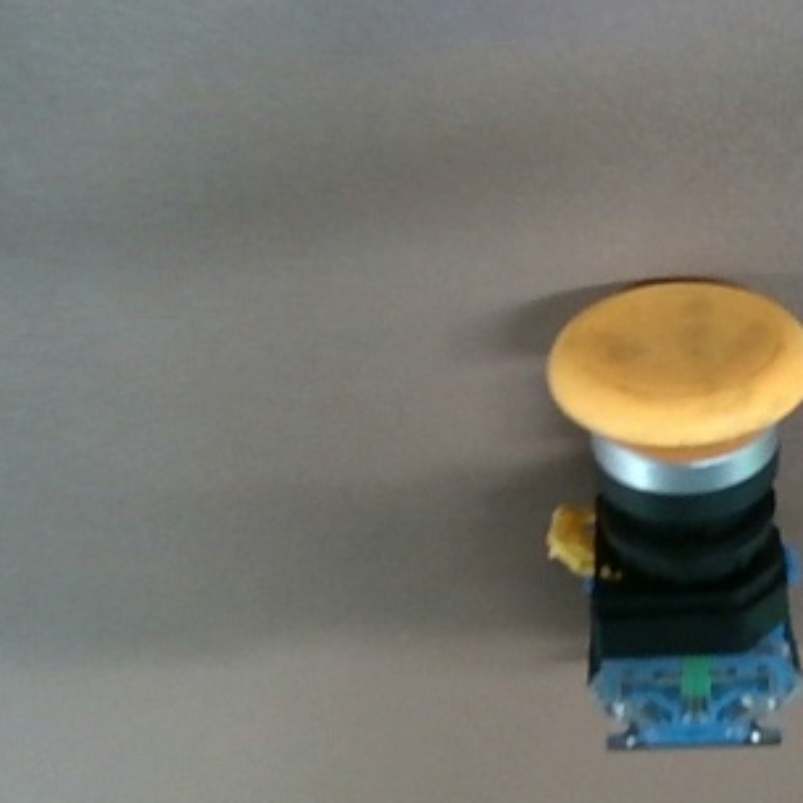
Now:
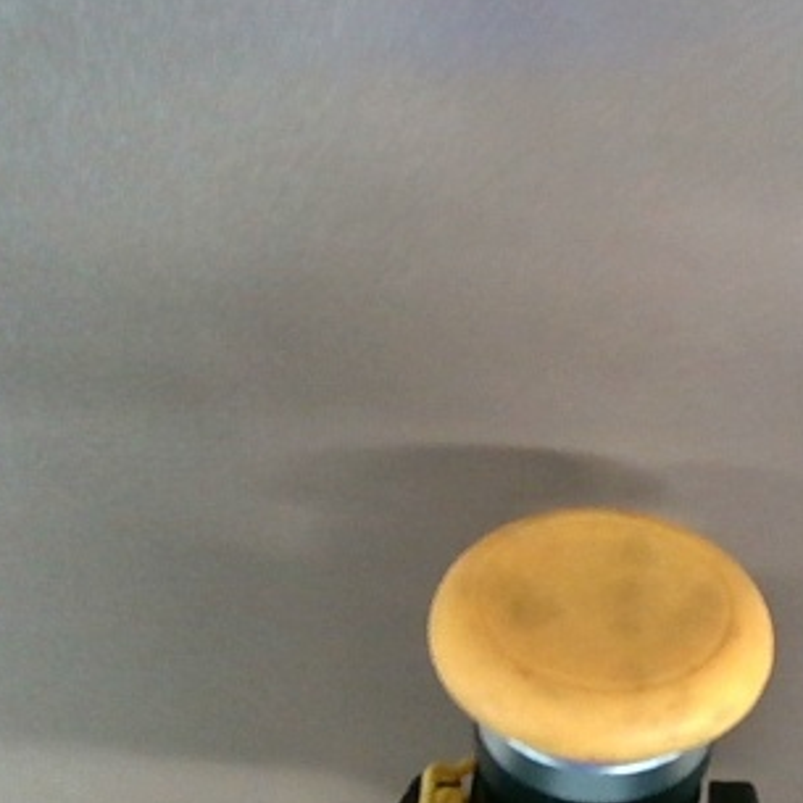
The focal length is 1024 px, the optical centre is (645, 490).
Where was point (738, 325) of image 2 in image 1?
out of view
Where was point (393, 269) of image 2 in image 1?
[655, 88]
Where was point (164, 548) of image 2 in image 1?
[471, 390]
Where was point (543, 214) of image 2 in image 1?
[785, 8]
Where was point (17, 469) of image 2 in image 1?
[341, 341]
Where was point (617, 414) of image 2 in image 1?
out of view
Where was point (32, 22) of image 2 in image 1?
out of view
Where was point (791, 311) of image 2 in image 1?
out of view
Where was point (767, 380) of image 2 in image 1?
out of view
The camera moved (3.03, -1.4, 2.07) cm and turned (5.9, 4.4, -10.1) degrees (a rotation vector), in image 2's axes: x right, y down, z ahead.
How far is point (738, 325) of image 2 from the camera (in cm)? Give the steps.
Same point in image 1: out of view, so can't triangulate
Depth ≈ 13.1 cm
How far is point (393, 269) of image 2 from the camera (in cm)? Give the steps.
Same point in image 1: (655, 88)
Lens distortion: small
Without the rotation = (655, 88) rotated by (-5.9, -4.4, 10.1) degrees = (637, 206)
Disparity in x = 637 - 393 = 244 px
Pixels from centre = 637 - 645 = -8 px
Depth = (focal length · move right - pixels from centre · move ahead) / disparity = (1024 · 3.03 - (-8) · 2.07) / 244 = (3102.72 - (-16.56)) / 244 = 3119.28 / 244 = 12.8 cm
